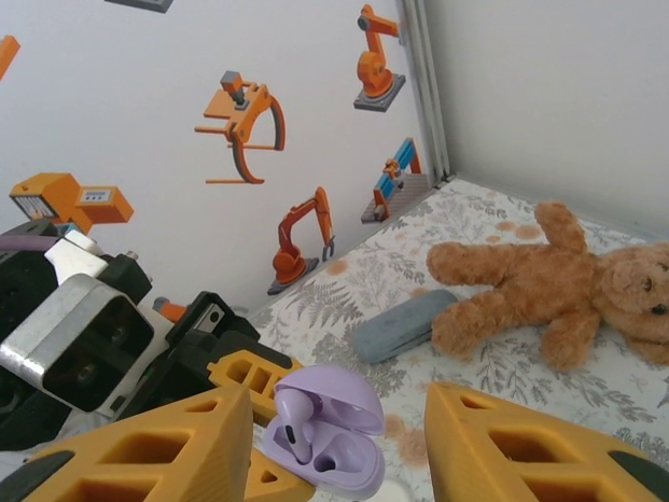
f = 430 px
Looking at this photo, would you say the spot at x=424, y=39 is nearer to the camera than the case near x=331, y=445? No.
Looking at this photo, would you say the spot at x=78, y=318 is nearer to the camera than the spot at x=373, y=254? Yes.
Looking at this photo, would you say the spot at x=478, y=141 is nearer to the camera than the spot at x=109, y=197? No.
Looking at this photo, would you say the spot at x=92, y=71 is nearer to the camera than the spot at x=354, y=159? Yes.
